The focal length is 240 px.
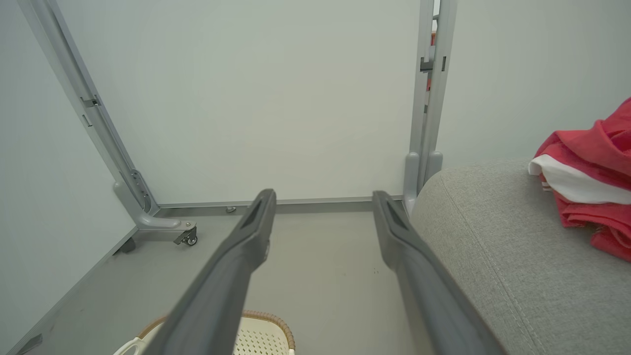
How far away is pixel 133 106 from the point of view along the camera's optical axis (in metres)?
0.695

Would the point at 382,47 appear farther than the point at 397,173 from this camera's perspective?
No

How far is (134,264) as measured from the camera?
739mm

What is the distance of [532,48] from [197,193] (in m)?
1.029

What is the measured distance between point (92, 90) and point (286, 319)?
2.692 ft

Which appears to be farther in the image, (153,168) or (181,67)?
(153,168)

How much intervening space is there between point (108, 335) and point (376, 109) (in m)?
0.874

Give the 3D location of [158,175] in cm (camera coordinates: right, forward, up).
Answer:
(-54.0, 81.6, 0.2)

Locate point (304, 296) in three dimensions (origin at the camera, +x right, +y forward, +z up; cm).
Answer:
(-2.7, 58.2, -29.1)

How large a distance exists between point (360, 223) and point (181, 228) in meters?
0.577

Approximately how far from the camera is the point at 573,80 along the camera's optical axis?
552 millimetres

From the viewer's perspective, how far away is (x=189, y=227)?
763 millimetres

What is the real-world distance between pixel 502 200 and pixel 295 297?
1.566 ft

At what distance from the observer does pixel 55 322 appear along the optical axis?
583 millimetres

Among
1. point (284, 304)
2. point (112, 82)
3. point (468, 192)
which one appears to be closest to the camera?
point (468, 192)

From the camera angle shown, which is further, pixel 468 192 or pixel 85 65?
pixel 85 65

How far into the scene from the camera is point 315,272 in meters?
0.637

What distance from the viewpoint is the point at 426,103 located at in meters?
0.633

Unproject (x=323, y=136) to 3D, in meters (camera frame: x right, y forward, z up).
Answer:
(0.021, 0.697, 0.116)

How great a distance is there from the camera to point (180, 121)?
2.328ft

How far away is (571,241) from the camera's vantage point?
0.770ft

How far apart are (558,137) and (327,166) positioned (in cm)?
54.1

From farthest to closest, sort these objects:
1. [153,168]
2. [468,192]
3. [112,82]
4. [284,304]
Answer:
[153,168], [112,82], [284,304], [468,192]
